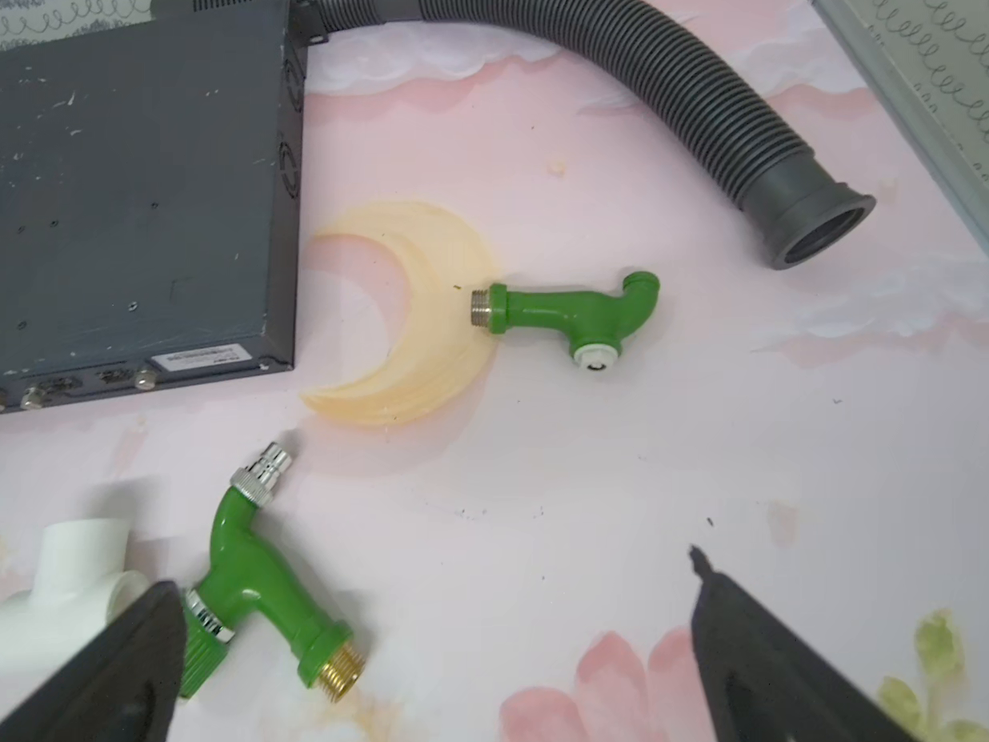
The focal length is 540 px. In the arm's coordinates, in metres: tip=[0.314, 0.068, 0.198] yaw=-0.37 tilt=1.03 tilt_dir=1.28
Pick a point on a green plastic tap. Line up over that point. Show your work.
Green plastic tap: pixel (246, 583)
Going straight down, the gripper lands at: (488, 646)
Error right in the image ≈ -0.110 m
Error up in the image ≈ 0.022 m
Image right, in the arm's axes = (cos(yaw), sin(yaw)) = (cos(-0.37), sin(-0.37)) = (0.932, -0.362)
Image up, in the arm's axes = (-sin(yaw), cos(yaw)) = (0.362, 0.932)
Move = error right × image right + error up × image up = -0.110 × (0.932, -0.362) + 0.022 × (0.362, 0.932) = (-0.095, 0.060) m
New position = tip + move = (0.314, 0.068) + (-0.095, 0.060) = (0.219, 0.128) m
Distance to move = √((-0.095)² + 0.060²) = 0.112 m
Lined up before the move (within 0.02 m)? 0.112 ≥ 0.02, so no
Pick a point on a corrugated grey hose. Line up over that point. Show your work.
Corrugated grey hose: pixel (546, 0)
Going straight down, the gripper lands at: (488, 646)
Error right in the image ≈ 0.062 m
Error up in the image ≈ 0.377 m
Image right, in the arm's axes = (cos(yaw), sin(yaw)) = (cos(-0.37), sin(-0.37)) = (0.932, -0.362)
Image up, in the arm's axes = (-sin(yaw), cos(yaw)) = (0.362, 0.932)
Move = error right × image right + error up × image up = 0.062 × (0.932, -0.362) + 0.377 × (0.362, 0.932) = (0.194, 0.329) m
New position = tip + move = (0.314, 0.068) + (0.194, 0.329) = (0.508, 0.397) m
Distance to move = √(0.194² + 0.329²) = 0.382 m
Lined up before the move (within 0.02 m)? 0.382 ≥ 0.02, so no
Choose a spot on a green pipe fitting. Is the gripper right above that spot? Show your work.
Green pipe fitting: pixel (598, 320)
Going straight down, the gripper lands at: (488, 646)
Error right in the image ≈ 0.068 m
Error up in the image ≈ 0.142 m
Image right, in the arm's axes = (cos(yaw), sin(yaw)) = (cos(-0.37), sin(-0.37)) = (0.932, -0.362)
Image up, in the arm's axes = (-sin(yaw), cos(yaw)) = (0.362, 0.932)
Move = error right × image right + error up × image up = 0.068 × (0.932, -0.362) + 0.142 × (0.362, 0.932) = (0.115, 0.108) m
New position = tip + move = (0.314, 0.068) + (0.115, 0.108) = (0.429, 0.176) m
Distance to move = √(0.115² + 0.108²) = 0.158 m
Lined up (within 0.02 m)? 0.158 ≥ 0.02, so no
